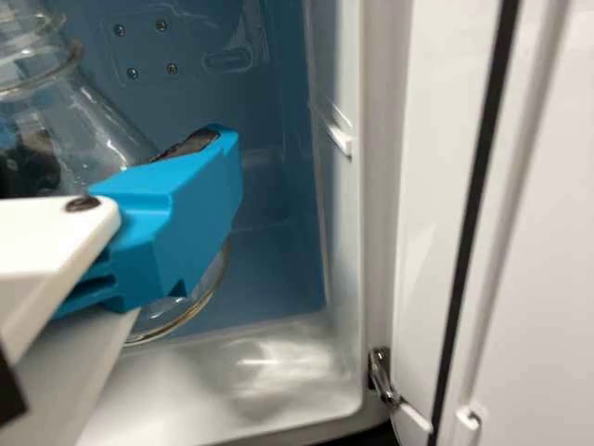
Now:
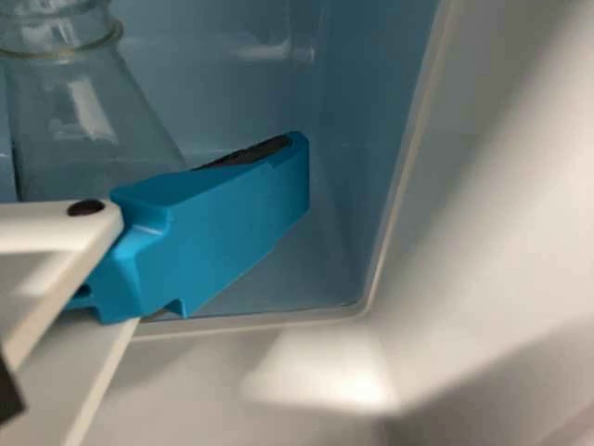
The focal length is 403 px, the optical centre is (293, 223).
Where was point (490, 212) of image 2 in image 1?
[339, 232]
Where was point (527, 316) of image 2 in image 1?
[351, 269]
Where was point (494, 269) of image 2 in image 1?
[344, 256]
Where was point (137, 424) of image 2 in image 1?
[197, 386]
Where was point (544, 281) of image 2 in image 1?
[350, 253]
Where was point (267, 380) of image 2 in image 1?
[270, 357]
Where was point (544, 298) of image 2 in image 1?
[352, 259]
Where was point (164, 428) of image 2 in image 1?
[212, 387]
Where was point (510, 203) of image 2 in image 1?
[340, 227]
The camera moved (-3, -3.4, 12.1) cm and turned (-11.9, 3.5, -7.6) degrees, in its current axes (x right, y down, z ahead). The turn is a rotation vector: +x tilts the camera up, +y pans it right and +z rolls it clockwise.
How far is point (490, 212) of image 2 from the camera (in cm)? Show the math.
In image 1: (339, 232)
Lens distortion: small
Without the rotation = (339, 232) rotated by (11.9, -3.5, 7.6) degrees = (319, 152)
Parallax in x = 319 - 490 = -171 px
Pixels from centre = 319 - 293 = 26 px
Depth = (focal length * move right - pixels from centre * move ahead) / parallax = (403 * (-3) - 26 * 12.1) / (-171) = (-1209 - 314.6) / (-171) = -1523.6 / (-171) = 8.9 cm
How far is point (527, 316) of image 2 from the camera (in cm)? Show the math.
In image 1: (351, 269)
Lens distortion: small
Without the rotation = (351, 269) rotated by (11.9, -3.5, 7.6) degrees = (325, 191)
Parallax in x = 325 - 527 = -202 px
Pixels from centre = 325 - 293 = 32 px
Depth = (focal length * move right - pixels from centre * move ahead) / parallax = (403 * (-3) - 32 * 12.1) / (-202) = (-1209 - 387.2) / (-202) = -1596.2 / (-202) = 7.9 cm
